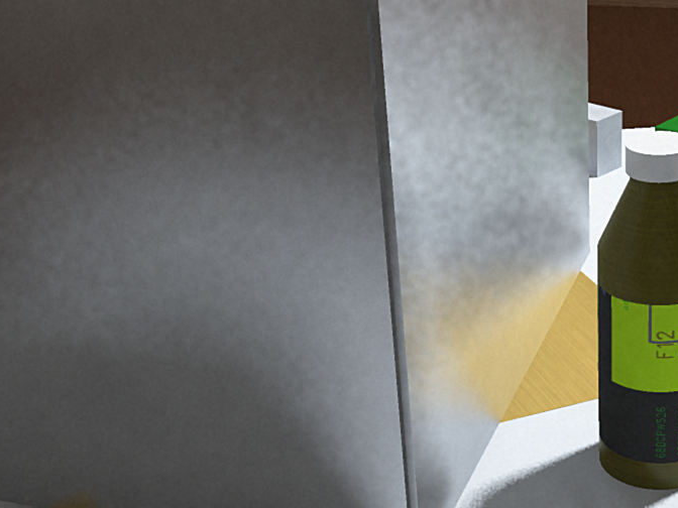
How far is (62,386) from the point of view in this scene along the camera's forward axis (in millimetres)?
622

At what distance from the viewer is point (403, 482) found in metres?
0.569

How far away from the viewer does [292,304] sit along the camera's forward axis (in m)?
0.552

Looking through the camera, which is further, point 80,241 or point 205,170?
point 80,241

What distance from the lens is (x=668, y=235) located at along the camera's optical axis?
579 millimetres

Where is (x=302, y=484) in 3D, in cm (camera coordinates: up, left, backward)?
(-10.2, 1.6, -59.1)

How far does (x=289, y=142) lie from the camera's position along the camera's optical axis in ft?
1.705

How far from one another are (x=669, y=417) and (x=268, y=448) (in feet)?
0.607

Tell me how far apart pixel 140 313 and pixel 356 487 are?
12.1cm

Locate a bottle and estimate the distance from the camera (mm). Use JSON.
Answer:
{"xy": [658, 322], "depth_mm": 590}

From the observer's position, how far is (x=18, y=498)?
0.665 meters

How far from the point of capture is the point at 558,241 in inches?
30.88

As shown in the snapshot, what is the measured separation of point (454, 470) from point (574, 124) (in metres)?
0.266

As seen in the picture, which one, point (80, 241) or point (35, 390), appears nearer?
point (80, 241)

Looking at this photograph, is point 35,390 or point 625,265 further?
point 35,390

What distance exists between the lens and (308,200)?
527mm

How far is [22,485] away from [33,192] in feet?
0.538

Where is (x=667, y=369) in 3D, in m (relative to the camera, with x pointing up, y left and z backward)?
(-0.052, -0.149, -0.600)
